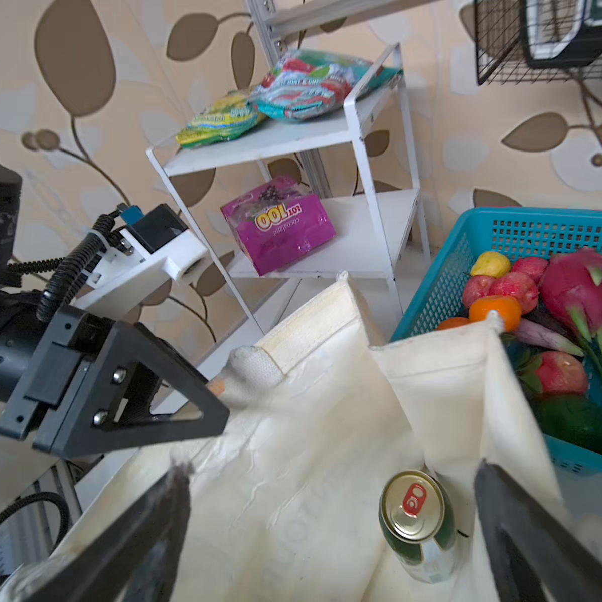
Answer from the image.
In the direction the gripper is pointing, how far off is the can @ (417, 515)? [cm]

11 cm

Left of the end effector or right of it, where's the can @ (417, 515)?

right

